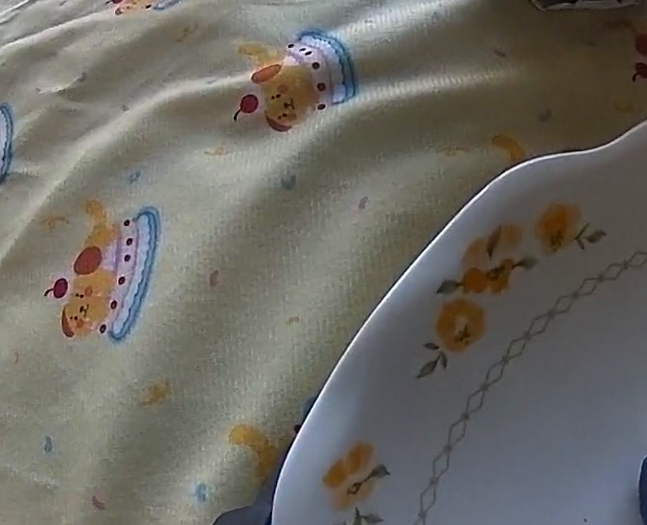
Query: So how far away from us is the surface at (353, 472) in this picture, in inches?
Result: It's about 3.6 inches away.
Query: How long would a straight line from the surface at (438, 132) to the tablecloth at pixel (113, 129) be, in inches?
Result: Looks like 4.1 inches.
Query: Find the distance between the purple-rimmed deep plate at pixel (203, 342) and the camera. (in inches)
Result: The camera can't see the purple-rimmed deep plate from here.
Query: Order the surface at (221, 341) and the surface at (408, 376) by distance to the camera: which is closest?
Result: Going with the surface at (408, 376).
